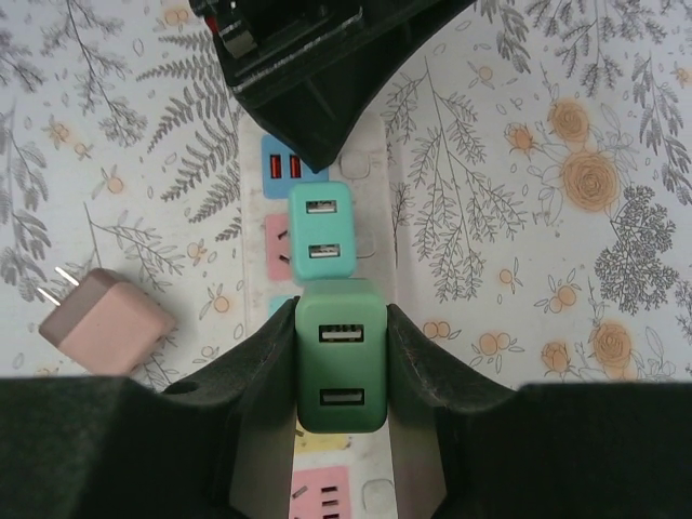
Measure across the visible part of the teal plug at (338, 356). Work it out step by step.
True size: about 2.5 cm
Opposite edges: (297, 356), (385, 356)
Apparent size = 385 - 297 = 88 px
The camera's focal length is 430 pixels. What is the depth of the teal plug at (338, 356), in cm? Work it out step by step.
Distance = focal length * true size / apparent size = 430 * 2.5 / 88 = 12.2 cm
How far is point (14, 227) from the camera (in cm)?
22.5
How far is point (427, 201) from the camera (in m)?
0.26
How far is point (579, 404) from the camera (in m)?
0.03
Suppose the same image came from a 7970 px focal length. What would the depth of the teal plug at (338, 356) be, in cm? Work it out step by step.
Distance = focal length * true size / apparent size = 7970 * 2.5 / 88 = 226.4 cm
